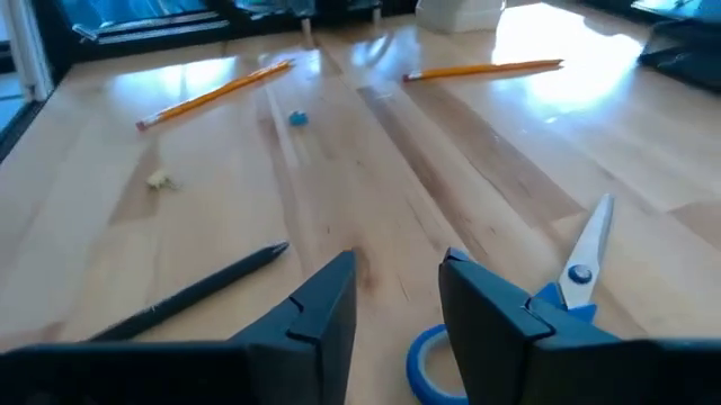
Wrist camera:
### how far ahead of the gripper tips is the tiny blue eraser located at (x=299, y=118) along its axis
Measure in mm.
238 millimeters

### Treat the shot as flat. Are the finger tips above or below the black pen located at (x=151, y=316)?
above

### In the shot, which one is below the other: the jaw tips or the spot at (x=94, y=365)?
the spot at (x=94, y=365)

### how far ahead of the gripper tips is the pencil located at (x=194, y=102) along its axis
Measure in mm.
280 millimeters

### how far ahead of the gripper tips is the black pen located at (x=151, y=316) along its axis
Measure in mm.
55 millimeters

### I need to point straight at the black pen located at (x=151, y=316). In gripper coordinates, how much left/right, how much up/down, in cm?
12.0 centimeters left; 6.1 centimeters down

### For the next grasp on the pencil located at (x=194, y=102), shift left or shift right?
left

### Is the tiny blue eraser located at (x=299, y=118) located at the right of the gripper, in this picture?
no

